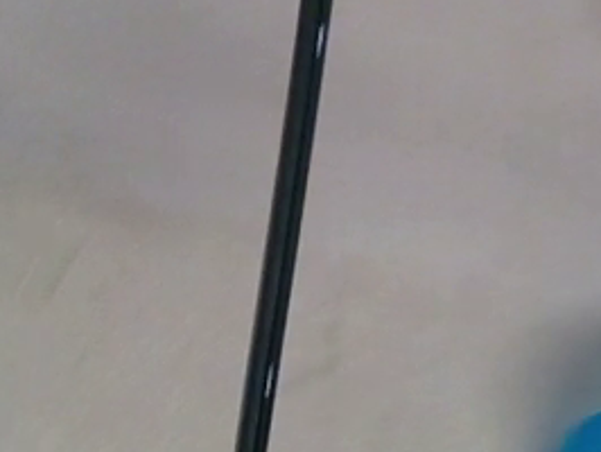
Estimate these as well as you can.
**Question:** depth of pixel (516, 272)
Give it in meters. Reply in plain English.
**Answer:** In camera coordinates, pixel (516, 272) has a depth of 0.294m.

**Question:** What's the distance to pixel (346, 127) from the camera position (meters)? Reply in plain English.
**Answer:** The camera depth at pixel (346, 127) is 0.286m.

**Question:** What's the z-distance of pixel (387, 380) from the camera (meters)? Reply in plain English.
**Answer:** The distance between the lens and pixel (387, 380) is 0.269m.

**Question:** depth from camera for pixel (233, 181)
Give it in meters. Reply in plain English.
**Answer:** Pixel (233, 181) appears at a camera distance of 0.269m.

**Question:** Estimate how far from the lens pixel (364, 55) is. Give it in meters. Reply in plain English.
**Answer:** The estimated depth of pixel (364, 55) from the camera is 0.295m.

